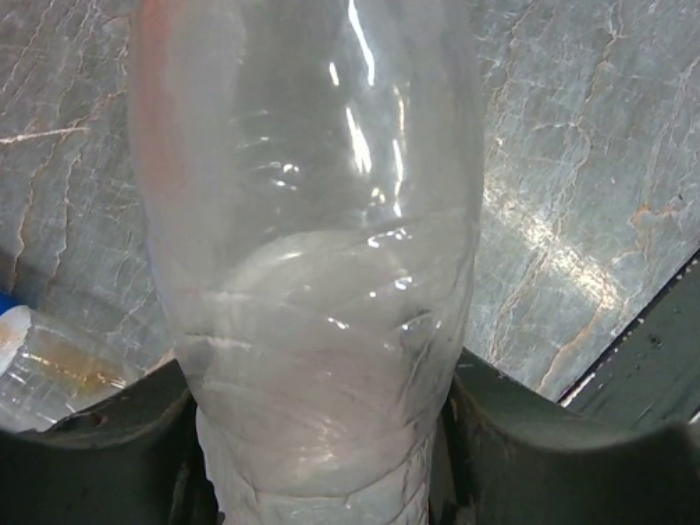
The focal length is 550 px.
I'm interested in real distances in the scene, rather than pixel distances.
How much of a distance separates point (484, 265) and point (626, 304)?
0.08 meters

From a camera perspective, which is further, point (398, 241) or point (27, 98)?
point (27, 98)

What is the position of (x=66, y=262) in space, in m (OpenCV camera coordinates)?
(-0.150, 0.000, 0.284)

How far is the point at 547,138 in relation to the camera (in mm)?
293

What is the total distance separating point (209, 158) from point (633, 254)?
0.29 meters

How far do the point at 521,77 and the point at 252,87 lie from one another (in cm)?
25.4

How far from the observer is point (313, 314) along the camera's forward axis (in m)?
0.07

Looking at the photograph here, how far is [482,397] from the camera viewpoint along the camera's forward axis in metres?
0.09

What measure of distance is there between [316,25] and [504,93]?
243mm

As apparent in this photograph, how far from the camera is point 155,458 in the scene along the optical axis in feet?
0.22

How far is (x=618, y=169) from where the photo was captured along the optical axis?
0.30 metres

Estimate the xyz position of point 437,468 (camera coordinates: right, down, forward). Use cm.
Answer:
(1.7, 3.9, 10.5)

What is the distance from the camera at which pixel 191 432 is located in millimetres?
83

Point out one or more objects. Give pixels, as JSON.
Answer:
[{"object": "clear bottle", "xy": [302, 191]}]

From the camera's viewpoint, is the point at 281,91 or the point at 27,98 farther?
the point at 27,98

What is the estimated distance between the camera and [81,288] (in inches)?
11.25

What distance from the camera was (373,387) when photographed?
7.2 cm

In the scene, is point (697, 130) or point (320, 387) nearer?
point (320, 387)
